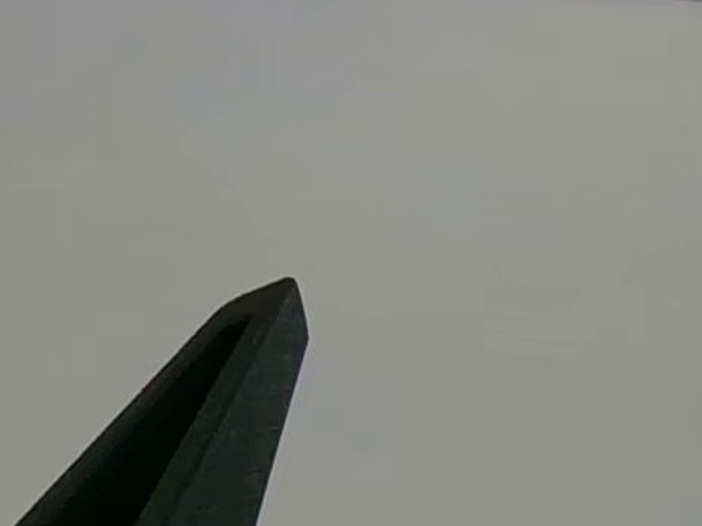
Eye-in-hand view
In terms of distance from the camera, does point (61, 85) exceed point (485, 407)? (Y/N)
Y
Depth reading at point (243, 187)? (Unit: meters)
The camera sees point (243, 187) at a depth of 0.432 m.
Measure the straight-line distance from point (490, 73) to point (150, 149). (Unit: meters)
Between point (490, 73) and point (150, 149), the distance is 0.172 m.
